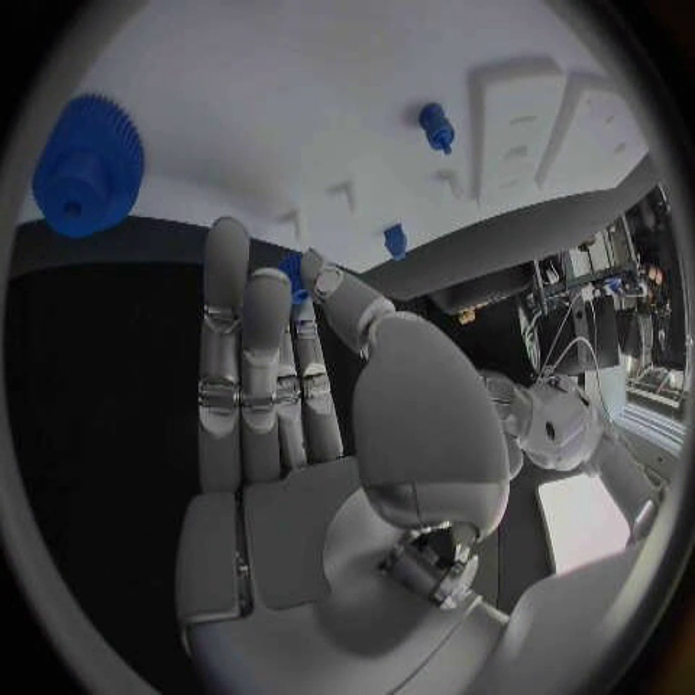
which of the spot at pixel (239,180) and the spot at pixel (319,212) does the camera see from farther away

spot at pixel (319,212)

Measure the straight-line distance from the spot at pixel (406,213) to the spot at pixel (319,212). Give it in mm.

77

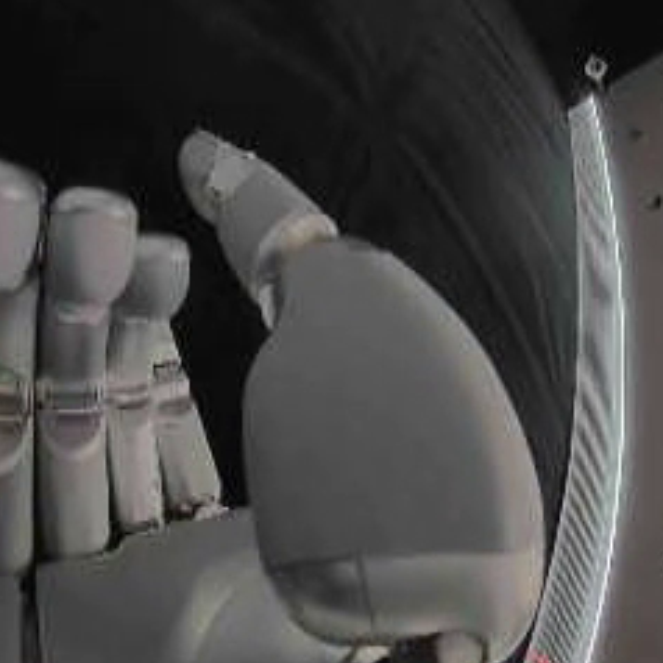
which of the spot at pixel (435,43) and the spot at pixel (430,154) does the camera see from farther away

spot at pixel (435,43)

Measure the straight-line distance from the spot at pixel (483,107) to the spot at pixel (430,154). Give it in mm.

615

